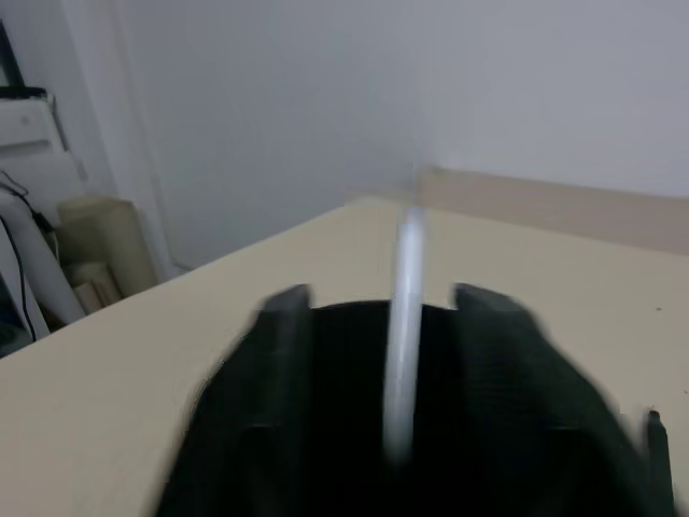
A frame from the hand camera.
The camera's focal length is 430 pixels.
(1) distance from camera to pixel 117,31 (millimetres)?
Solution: roughly 1081 mm
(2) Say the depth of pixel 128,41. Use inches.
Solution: roughly 41.2 in
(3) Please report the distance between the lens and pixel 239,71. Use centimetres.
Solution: roughly 86.2 cm
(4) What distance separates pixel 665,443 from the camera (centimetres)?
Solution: roughly 21.0 cm
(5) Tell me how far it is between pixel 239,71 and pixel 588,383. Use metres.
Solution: roughly 0.929 m
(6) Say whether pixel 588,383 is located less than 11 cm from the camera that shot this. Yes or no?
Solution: yes
